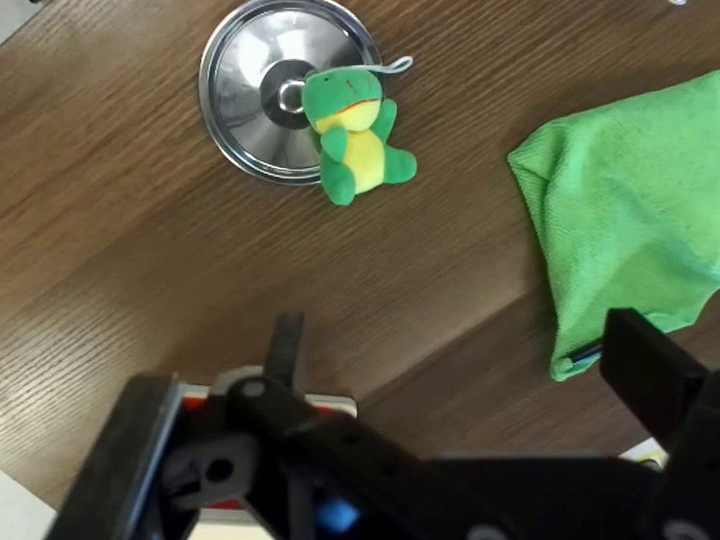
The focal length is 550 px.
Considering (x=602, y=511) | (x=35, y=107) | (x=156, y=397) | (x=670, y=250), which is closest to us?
(x=602, y=511)

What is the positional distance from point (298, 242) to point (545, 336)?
170 millimetres

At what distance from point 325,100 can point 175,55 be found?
81 millimetres

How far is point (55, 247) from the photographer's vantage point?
0.307m

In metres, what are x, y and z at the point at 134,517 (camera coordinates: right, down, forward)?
(-0.031, 0.034, 0.077)

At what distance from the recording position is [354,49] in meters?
0.275

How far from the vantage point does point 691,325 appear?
357mm

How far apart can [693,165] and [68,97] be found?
328mm

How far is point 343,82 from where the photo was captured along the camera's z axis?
10.15 inches

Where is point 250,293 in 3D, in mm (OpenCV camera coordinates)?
(-65, 14, 326)

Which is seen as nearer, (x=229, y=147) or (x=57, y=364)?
(x=229, y=147)

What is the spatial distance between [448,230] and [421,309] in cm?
5.3

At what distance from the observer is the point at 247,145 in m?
0.291

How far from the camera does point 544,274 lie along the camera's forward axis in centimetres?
33.5

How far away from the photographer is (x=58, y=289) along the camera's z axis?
0.317 meters

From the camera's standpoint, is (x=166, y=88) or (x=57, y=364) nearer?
(x=166, y=88)

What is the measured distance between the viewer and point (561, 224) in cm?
30.7

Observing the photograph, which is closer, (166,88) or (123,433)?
(123,433)

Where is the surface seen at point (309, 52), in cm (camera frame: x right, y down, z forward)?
(-2.5, -10.9, 27.5)

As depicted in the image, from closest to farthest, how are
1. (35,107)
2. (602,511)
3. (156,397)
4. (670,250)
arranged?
(602,511) → (156,397) → (35,107) → (670,250)

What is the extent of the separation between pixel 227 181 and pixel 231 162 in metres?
0.010

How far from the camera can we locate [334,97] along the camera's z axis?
0.840 ft

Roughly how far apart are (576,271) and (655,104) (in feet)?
0.319
